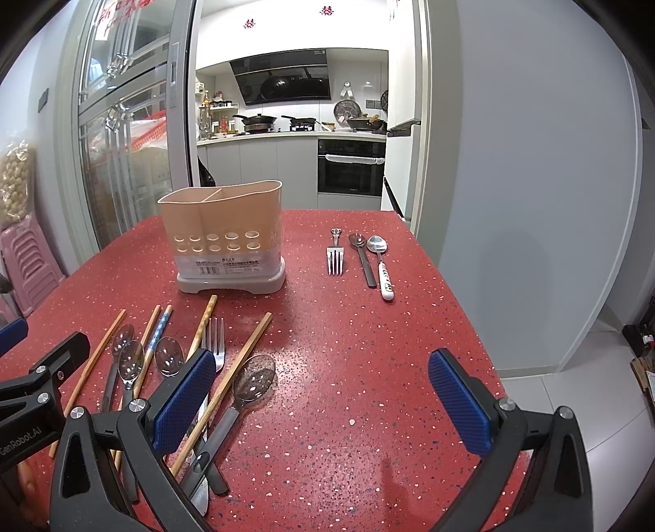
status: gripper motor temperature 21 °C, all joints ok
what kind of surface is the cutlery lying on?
it's lying on a shiny red tabletop with little speckles.
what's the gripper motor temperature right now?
the gripper motor is at 21 °C.
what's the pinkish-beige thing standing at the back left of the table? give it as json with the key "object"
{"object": "utensil holder"}
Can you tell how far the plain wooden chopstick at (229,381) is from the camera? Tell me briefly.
From the lens, the plain wooden chopstick at (229,381) is about 199 millimetres away.
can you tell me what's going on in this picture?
a robot's grippers are reaching over a speckled red table with spoons, forks, chopsticks and a utensil holder on it, with a kitchen in the background.
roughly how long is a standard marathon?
a marathon is about 42.2 kilometres, or 26.2 miles.
